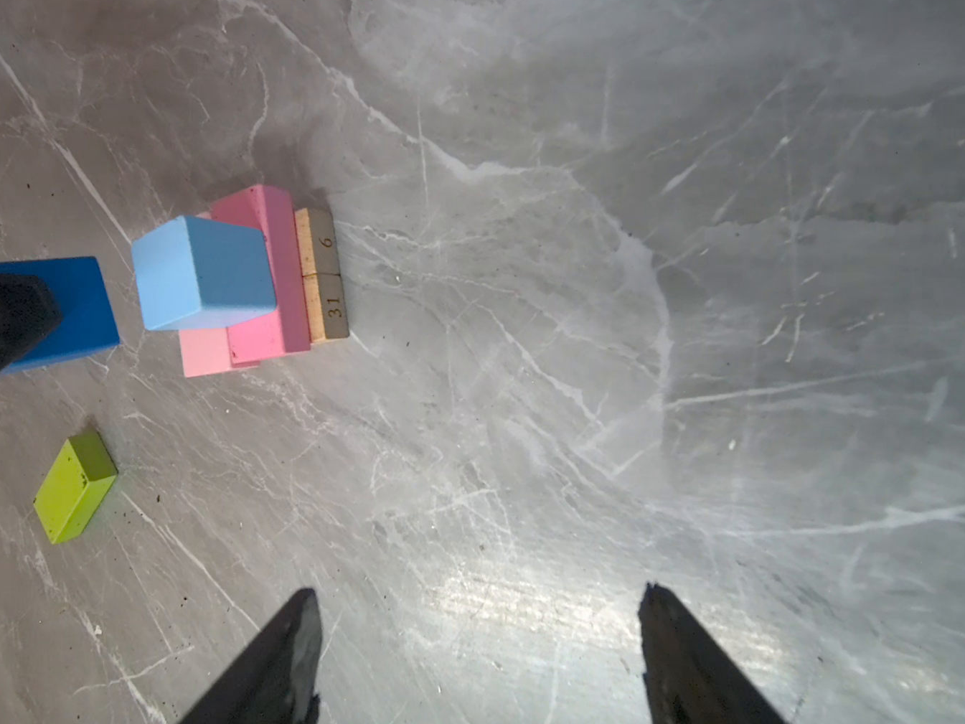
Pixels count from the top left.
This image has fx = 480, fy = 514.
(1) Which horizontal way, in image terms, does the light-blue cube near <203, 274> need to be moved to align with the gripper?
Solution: right
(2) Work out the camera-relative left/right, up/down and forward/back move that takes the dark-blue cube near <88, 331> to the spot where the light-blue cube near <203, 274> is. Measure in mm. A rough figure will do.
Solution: right by 45 mm / up by 17 mm / back by 10 mm
